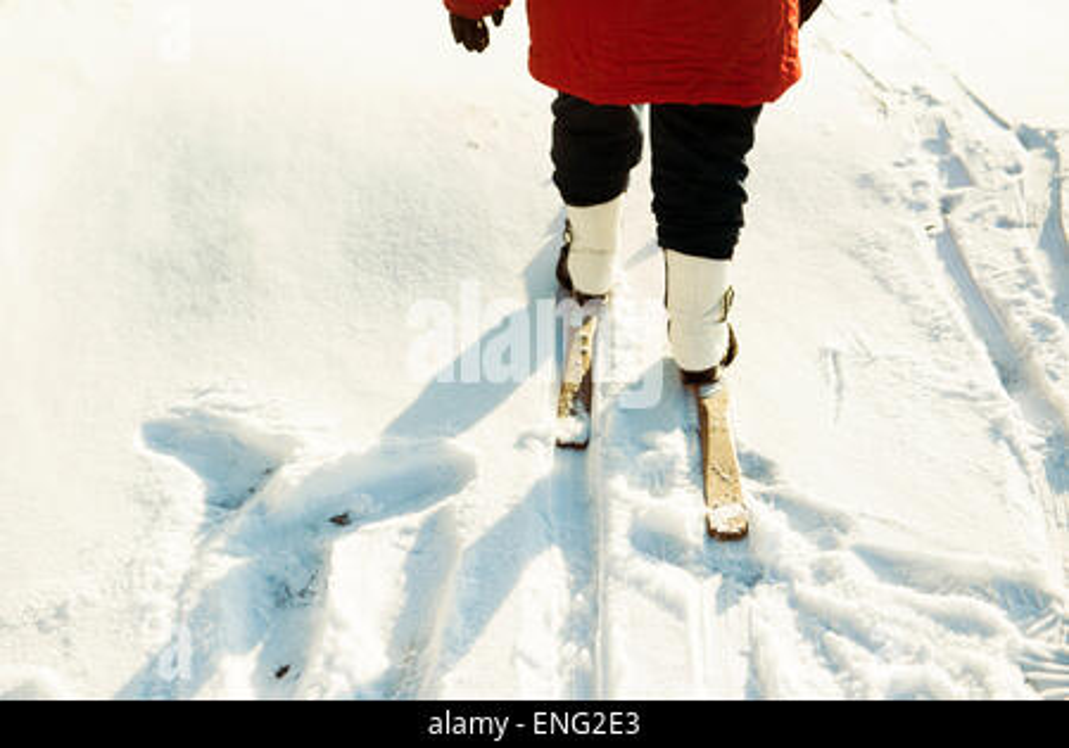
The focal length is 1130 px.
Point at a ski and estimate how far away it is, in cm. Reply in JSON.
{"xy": [720, 466], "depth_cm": 193.9}
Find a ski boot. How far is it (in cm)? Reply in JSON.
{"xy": [699, 317], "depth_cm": 196.8}
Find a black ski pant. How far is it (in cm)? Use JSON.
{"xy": [675, 165], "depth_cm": 181.4}
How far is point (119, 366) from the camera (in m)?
2.080
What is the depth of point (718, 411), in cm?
202.2
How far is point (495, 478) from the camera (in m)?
1.944
